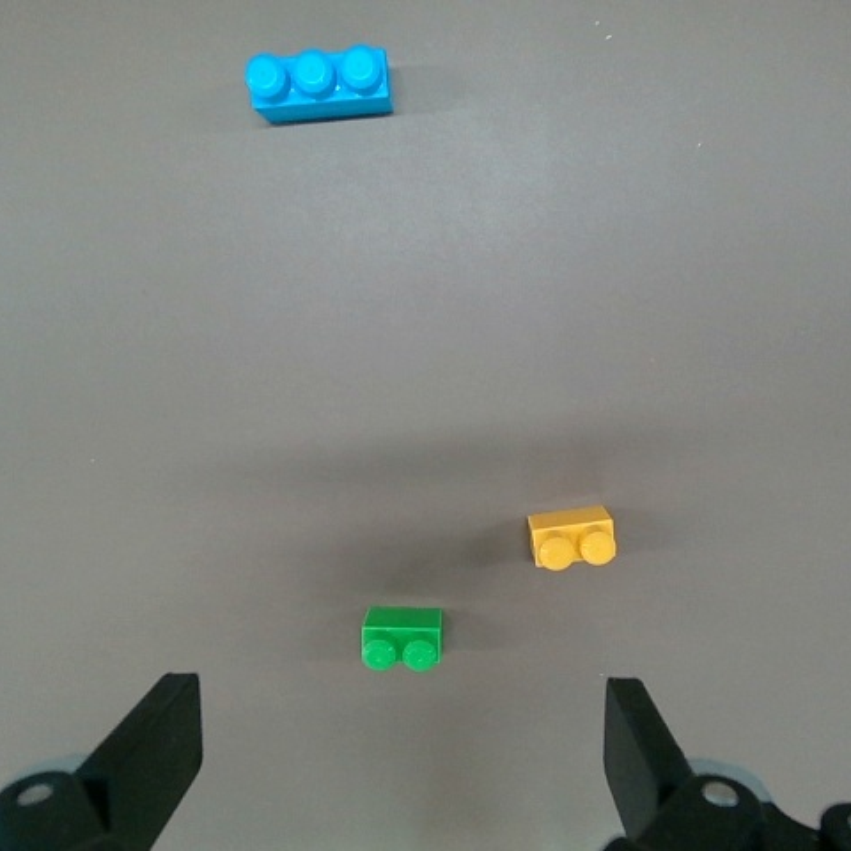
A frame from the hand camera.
For the TCP to aim directly at the blue brick at x=307, y=87, the required in-plane correction is 8.4cm to the left and 26.5cm up.
Relative to my fingers, the yellow block is on my right.
The Euclidean distance from the gripper fingertips to the green brick at x=405, y=637 is 39.4cm.
Only counting the approach direction, the blue brick at x=307, y=87 is forward of the fingertip plane by 31.4cm.
